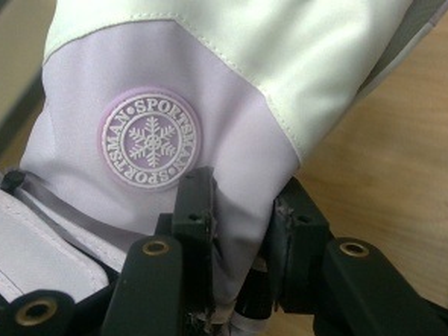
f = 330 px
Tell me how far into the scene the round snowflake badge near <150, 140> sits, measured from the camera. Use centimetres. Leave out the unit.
8.3
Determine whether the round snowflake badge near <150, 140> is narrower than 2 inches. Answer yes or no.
Yes.
